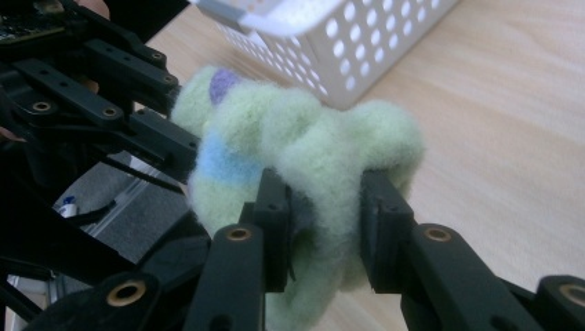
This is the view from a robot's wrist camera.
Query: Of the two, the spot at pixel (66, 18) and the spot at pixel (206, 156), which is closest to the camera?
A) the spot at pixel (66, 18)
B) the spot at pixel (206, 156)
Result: B)
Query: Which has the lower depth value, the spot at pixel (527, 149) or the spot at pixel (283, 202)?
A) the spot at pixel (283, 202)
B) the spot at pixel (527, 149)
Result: A)
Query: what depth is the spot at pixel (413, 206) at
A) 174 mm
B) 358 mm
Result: A)
